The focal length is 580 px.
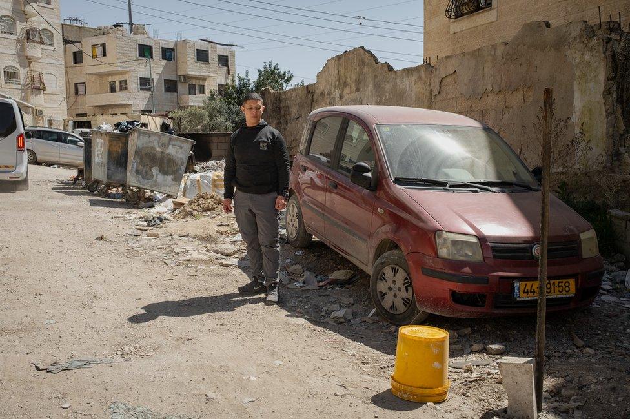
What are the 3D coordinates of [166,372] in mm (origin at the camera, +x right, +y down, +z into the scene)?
(-971, 1068, 3789)

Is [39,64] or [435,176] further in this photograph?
[39,64]

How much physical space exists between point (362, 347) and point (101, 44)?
187 feet

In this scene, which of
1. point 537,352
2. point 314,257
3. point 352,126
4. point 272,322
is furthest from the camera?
point 314,257

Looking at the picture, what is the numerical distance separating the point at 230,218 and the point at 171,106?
51.7 meters

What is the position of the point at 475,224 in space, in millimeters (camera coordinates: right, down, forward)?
(1237, 117, 4477)

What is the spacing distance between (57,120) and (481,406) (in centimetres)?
5343

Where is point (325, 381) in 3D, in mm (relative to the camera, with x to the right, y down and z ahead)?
(71, 1142, 3854)

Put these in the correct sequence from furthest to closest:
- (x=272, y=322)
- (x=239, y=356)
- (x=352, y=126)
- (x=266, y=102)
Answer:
(x=266, y=102), (x=352, y=126), (x=272, y=322), (x=239, y=356)

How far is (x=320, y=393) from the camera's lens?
365 cm

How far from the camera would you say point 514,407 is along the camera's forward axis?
335 centimetres

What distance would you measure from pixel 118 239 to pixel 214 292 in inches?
130

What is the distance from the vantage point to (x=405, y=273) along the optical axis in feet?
15.5

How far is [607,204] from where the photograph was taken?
7023 millimetres

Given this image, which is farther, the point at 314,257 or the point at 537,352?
the point at 314,257

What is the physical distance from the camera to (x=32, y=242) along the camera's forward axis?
778 cm

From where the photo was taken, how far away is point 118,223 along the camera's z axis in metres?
10.2

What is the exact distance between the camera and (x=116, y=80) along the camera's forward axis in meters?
56.0

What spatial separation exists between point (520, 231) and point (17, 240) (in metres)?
6.50

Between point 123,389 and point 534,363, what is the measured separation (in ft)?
8.27

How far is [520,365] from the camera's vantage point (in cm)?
326

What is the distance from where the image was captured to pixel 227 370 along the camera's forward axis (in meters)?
3.87

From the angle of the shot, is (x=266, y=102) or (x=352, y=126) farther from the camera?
(x=266, y=102)
